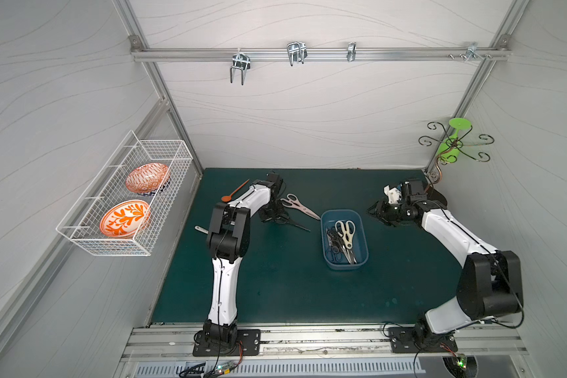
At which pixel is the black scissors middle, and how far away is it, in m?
(283, 218), 1.052 m
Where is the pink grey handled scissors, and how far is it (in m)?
(291, 200), 1.112 m
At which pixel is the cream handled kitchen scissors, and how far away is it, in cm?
(346, 230), 98.2 cm
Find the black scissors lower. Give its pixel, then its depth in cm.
(341, 246), 94.3 cm
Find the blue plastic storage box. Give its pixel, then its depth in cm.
(344, 240), 96.2 cm
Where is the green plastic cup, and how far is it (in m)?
(449, 148), 0.875 m
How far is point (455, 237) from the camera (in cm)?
53.2
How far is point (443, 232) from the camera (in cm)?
57.0
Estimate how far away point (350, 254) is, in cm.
93.9
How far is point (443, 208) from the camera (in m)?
0.635
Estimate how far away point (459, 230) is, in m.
0.545
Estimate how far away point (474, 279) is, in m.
0.453
